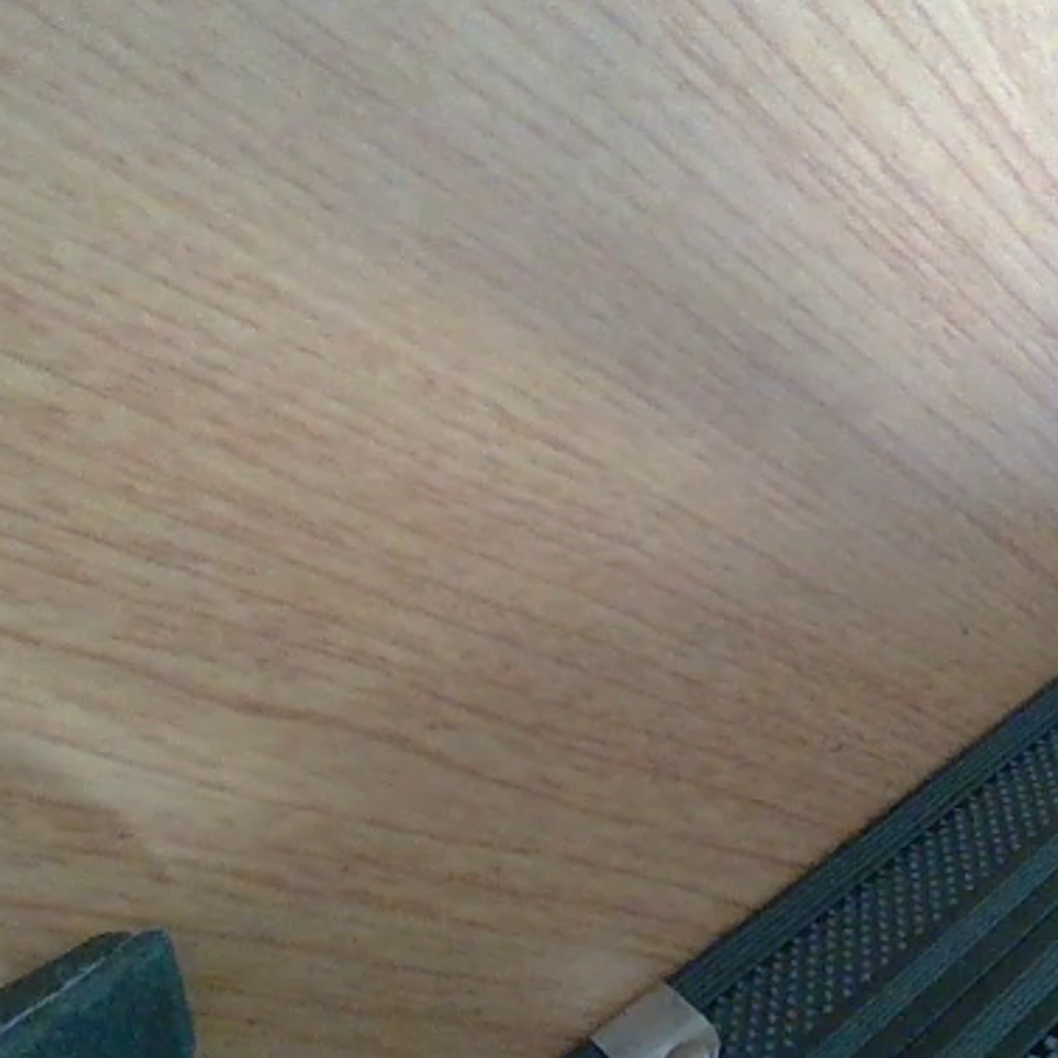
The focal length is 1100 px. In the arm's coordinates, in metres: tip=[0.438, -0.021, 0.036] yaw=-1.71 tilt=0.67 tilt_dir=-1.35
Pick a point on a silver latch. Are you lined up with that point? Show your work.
Silver latch: pixel (663, 1042)
Spot straight below the gripper: (506, 869)
Gap right in the picture ≈ 0.014 m
Gap up in the picture ≈ -0.021 m
Picture right, in the arm's axes = (cos(yaw), sin(yaw)) = (cos(-1.71), sin(-1.71)) = (-0.139, -0.990)
Picture up, in the arm's axes = (-sin(yaw), cos(yaw)) = (0.990, -0.139)
Move = gap right × picture right + gap up × picture up = 0.014 × (-0.139, -0.990) + (-0.021) × (0.990, -0.139) = (-0.023, -0.011) m
Target = tip + move = (0.438, -0.021) + (-0.023, -0.011) = (0.415, -0.032) m
Distance to move = √((-0.023)² + (-0.011)²) = 0.025 m
Lined up (within 0.02 m)? 0.025 ≥ 0.02, so no
